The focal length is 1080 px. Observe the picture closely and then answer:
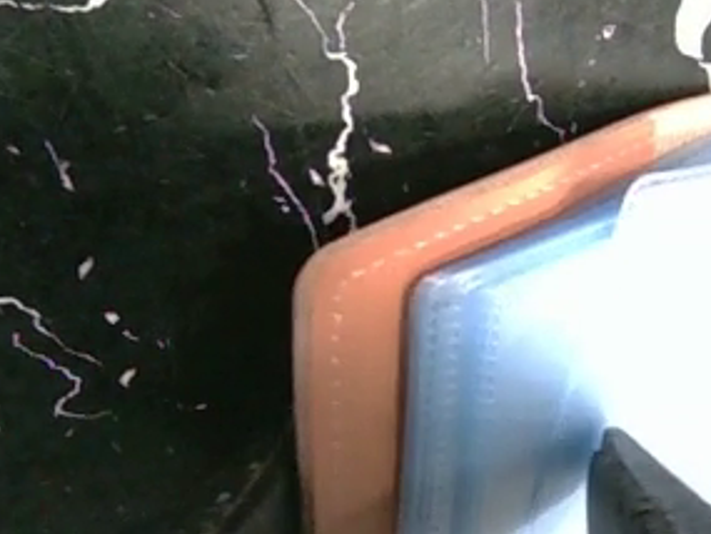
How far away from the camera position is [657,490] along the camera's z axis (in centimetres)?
11.1

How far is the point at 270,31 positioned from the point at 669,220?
5.4 centimetres

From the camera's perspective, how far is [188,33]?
11.4cm

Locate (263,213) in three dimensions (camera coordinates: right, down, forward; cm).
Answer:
(-1.0, -0.6, 12.9)

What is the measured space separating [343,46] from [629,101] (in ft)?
0.143

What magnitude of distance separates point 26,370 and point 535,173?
0.211 feet

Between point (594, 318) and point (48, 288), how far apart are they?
2.55 inches

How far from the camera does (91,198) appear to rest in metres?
0.119

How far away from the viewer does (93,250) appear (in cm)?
12.2

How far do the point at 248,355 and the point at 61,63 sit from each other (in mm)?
45

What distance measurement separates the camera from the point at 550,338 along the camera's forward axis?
0.131 meters

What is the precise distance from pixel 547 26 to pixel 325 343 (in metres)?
0.048

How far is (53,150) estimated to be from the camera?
0.115 metres

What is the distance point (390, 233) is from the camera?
0.121 meters

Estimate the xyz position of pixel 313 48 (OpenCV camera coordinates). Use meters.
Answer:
(-0.004, -0.024, 0.120)

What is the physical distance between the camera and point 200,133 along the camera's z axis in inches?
4.73

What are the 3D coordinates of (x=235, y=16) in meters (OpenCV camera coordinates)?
(-0.012, -0.026, 0.115)

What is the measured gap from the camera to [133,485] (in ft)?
0.468
